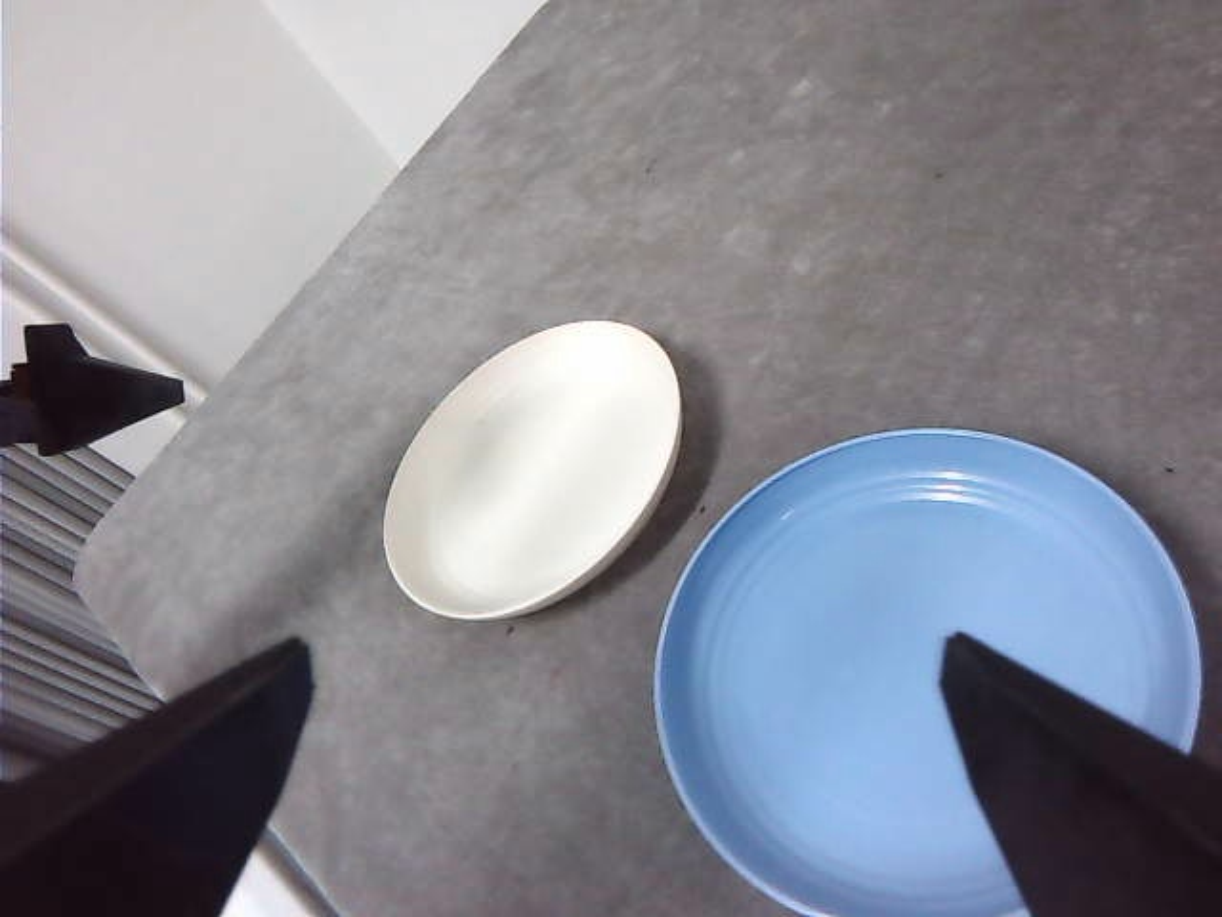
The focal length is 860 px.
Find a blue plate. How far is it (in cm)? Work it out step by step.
Pixel: (812, 755)
Edges: (722, 855), (1107, 487)
Span in pixels = √((1107 - 722)² + (855 - 487)²) = 533 px
Physical span ≈ 19.6 cm
Depth = focal length · physical span / span in pixels = 860 · 19.6 / 533 = 31.6 cm
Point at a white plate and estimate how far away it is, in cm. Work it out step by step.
Pixel: (531, 476)
Edges: (411, 596), (660, 348)
Span in pixels = √((660 - 411)² + (596 - 348)²) = 351 px
Physical span ≈ 19.8 cm
Depth = focal length · physical span / span in pixels = 860 · 19.8 / 351 = 48.5 cm
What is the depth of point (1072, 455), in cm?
36.3
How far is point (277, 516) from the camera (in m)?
0.63
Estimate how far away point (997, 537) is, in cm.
35.1
